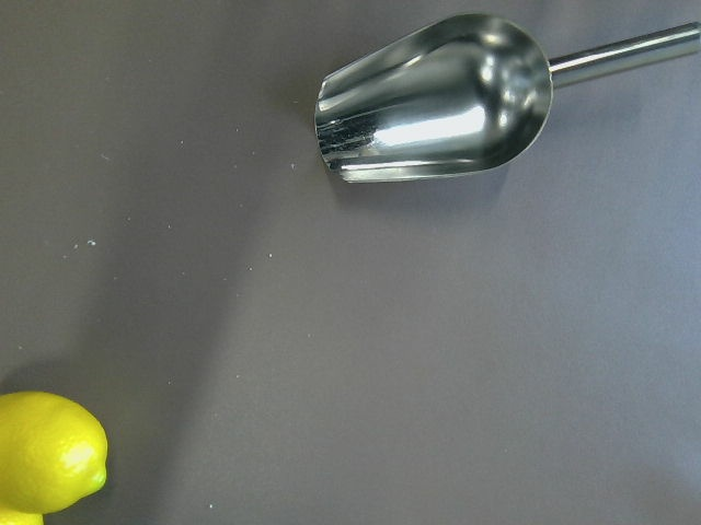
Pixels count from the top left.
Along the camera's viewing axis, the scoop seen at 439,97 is 0.32 m out.
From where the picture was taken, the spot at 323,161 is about 0.35 m away.
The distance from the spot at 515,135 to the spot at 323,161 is 0.13 m.
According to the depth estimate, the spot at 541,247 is 0.36 m from the camera.
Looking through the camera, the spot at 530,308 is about 0.36 m away.
